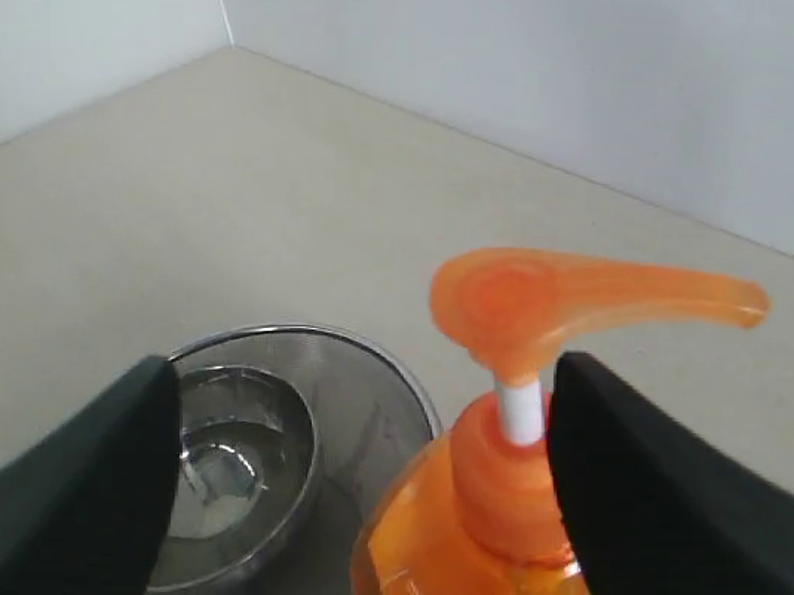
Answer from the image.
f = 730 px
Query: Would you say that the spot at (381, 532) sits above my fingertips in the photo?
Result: No.
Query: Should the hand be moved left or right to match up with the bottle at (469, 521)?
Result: Right!
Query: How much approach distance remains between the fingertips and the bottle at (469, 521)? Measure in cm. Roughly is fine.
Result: The bottle at (469, 521) is 4 centimetres ahead.
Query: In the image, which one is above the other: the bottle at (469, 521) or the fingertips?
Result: The fingertips appear above the bottle at (469, 521) in the image.
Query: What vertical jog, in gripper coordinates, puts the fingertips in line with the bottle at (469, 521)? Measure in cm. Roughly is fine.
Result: Move the gripper 6 centimetres down.
